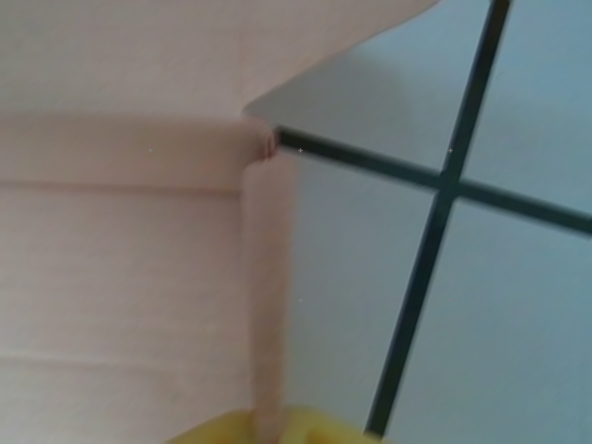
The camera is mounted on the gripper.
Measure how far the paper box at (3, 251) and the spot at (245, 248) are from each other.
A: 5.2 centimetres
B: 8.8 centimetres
A
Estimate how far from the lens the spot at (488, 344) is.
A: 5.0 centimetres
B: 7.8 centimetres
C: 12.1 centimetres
C
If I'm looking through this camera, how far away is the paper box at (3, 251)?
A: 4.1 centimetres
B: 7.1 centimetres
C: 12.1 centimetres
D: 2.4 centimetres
C
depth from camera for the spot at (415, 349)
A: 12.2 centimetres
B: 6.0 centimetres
A
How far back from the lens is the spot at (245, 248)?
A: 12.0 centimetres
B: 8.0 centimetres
A
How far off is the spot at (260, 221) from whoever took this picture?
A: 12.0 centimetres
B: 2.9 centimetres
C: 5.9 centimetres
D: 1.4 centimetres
A
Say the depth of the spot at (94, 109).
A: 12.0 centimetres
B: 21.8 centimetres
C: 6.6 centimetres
A
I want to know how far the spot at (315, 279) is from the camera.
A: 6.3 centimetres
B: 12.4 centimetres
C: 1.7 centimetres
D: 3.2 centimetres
B
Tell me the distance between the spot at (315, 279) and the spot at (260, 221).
1.7 centimetres
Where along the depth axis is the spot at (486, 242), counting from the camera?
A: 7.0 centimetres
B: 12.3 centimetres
B
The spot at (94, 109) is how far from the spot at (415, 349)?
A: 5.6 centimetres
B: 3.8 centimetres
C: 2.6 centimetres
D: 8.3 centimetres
D
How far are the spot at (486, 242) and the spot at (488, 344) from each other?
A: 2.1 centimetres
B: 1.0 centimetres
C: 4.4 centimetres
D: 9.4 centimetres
A
